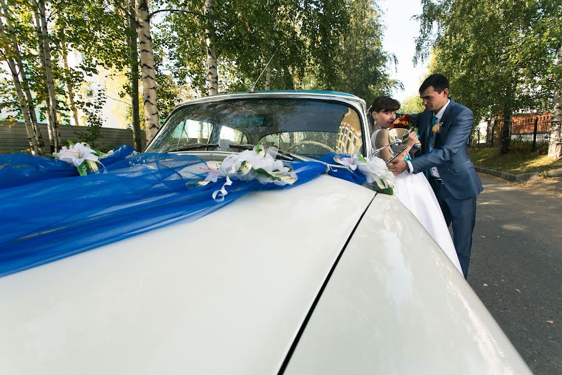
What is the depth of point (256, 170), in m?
1.262
